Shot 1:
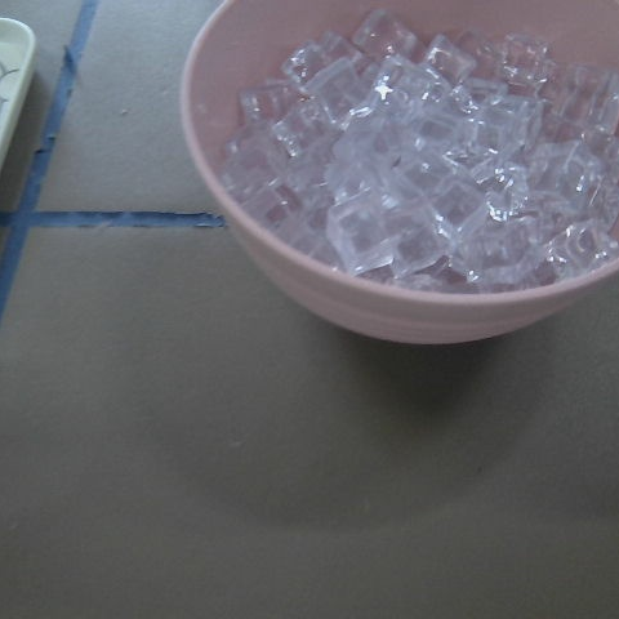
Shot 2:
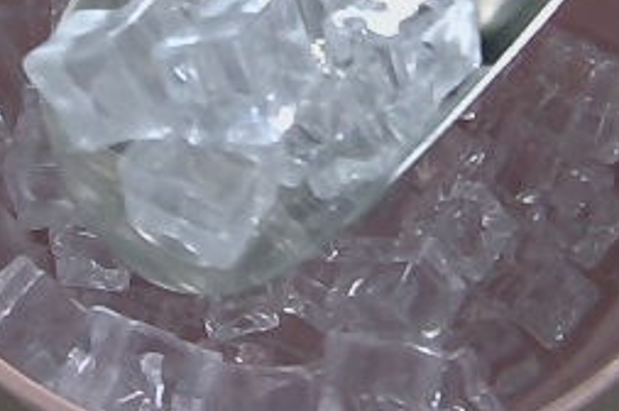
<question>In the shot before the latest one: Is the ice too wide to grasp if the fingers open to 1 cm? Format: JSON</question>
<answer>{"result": true}</answer>
